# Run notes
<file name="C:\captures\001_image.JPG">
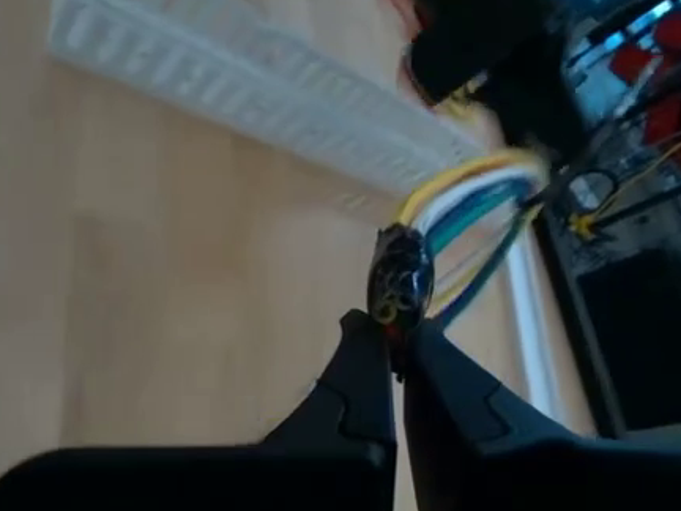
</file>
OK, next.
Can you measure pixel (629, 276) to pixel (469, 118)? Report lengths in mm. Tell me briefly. It comes to 1655 mm.
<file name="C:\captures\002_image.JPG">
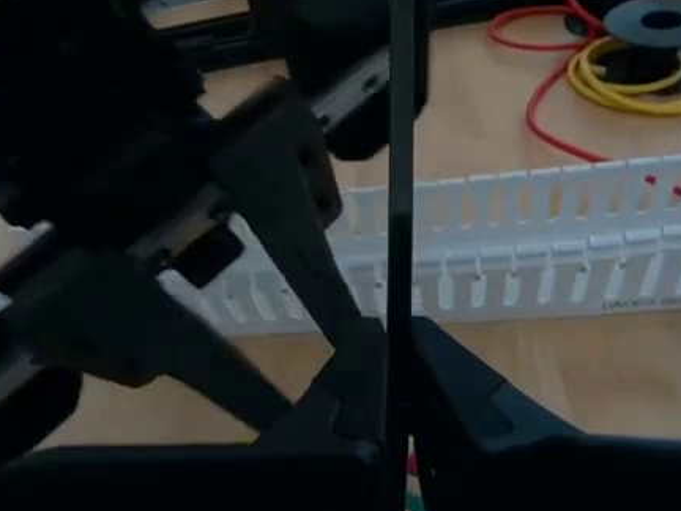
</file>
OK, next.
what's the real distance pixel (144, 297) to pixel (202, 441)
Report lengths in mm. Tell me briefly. I'd say 133 mm.
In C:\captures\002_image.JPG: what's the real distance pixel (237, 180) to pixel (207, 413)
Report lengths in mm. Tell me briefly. Somewhere around 152 mm.
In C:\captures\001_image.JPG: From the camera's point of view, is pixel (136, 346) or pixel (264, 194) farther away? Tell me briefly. That's pixel (264, 194).
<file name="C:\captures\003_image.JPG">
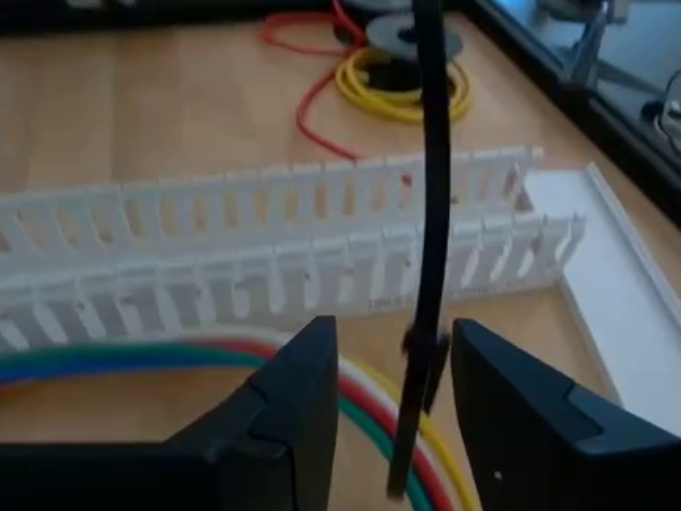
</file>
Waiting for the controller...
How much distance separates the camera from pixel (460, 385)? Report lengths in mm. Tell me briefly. Roughly 92 mm from the viewpoint.
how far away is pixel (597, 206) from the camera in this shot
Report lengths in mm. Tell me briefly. It's 296 mm away.
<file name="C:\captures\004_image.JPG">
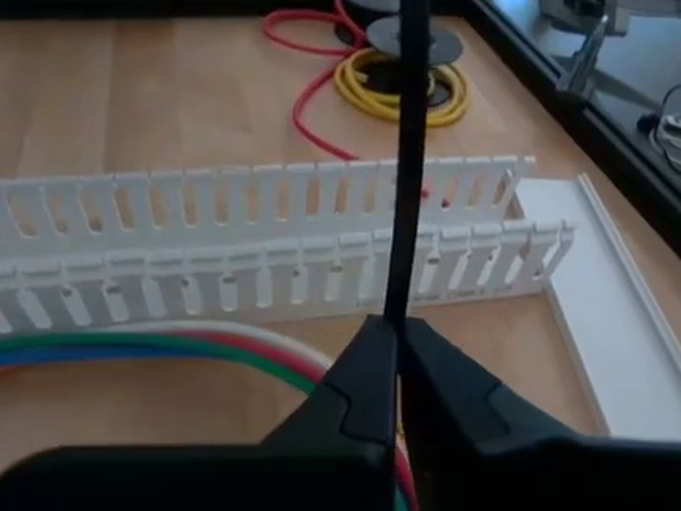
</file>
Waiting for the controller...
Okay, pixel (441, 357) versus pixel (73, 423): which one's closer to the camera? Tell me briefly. Closer: pixel (441, 357)
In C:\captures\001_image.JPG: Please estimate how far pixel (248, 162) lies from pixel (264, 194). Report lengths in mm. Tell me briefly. About 23 mm apart.
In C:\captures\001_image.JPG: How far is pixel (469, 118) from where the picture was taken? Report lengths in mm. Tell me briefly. Somewhere near 569 mm.
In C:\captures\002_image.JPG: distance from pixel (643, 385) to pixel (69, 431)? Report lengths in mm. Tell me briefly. Looks like 261 mm.
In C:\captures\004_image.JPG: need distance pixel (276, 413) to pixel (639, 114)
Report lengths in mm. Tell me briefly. Roughly 2124 mm.
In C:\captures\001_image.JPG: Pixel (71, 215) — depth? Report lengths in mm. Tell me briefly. I'd estimate 229 mm.
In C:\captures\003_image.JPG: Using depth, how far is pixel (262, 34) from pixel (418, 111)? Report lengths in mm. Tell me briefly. Around 163 mm, point to point.
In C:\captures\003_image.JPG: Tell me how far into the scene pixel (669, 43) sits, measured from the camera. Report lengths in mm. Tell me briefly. It's roughly 2242 mm from the lens.
